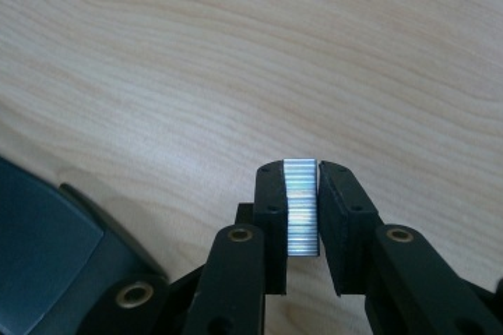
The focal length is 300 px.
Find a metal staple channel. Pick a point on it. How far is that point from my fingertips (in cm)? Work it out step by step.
Where the fingertips would meet: pixel (298, 185), depth ≈ 11.2 cm
Metal staple channel: pixel (298, 168), depth ≈ 10.8 cm
Ahead = object depth - fingertip depth = 10.8 - 11.2 = -0.4 cm
Right of the fingertips ≈ 0.0 cm
Down from the fingertips ≈ -0.6 cm
Distance = √(ahead² + right² + down²) = √((-0.4)² + 0.0² + (-0.6)²) = 0.7 cm
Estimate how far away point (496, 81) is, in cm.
15.0
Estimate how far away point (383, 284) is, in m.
0.07
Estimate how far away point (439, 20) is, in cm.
16.4
